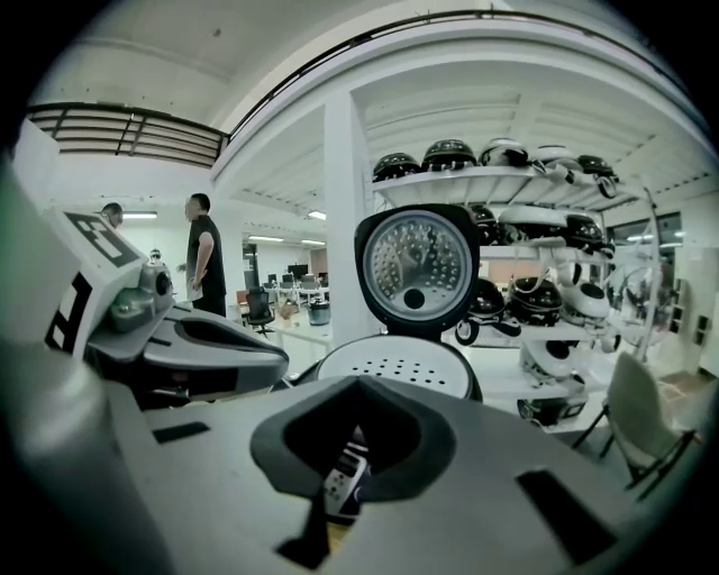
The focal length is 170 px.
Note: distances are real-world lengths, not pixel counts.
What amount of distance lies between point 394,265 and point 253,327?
4.05m

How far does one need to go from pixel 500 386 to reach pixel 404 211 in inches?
45.71

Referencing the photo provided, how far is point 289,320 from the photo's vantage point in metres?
1.77

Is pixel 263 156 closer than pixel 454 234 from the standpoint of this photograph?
No

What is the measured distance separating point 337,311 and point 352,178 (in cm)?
79.8

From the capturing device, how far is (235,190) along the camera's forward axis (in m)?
1.93

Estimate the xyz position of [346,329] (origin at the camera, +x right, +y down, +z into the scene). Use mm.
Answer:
(-88, 253, 1026)

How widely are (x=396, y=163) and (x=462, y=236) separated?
2.686 ft

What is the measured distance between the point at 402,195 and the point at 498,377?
1.38 m

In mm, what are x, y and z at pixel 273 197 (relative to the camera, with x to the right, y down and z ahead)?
(-1713, -1799, 2878)

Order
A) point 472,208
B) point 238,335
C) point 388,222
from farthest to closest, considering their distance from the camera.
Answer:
point 472,208, point 388,222, point 238,335

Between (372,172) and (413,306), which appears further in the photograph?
(372,172)

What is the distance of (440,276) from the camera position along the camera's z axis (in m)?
0.32

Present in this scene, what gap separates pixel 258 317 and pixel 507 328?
3979 millimetres

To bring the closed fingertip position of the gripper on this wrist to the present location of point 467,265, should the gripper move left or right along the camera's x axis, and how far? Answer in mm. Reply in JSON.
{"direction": "right", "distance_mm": 202}

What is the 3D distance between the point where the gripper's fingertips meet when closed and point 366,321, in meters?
0.96

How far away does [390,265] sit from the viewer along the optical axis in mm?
369

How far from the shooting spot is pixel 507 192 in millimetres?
843

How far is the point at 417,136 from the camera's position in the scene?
1511 mm

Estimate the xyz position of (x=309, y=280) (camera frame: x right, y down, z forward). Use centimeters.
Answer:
(-161.8, -26.5, 520.6)

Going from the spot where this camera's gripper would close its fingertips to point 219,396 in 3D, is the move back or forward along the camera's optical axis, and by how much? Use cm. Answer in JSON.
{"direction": "back", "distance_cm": 3.0}

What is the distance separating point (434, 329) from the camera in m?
0.33

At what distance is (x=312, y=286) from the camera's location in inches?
204.45

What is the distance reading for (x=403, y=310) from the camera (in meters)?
0.37

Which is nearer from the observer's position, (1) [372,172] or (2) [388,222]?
(2) [388,222]

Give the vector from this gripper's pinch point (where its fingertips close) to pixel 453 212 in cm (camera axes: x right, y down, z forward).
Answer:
(17.1, -18.8, 15.9)

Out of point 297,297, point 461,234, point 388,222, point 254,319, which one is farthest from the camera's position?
point 297,297
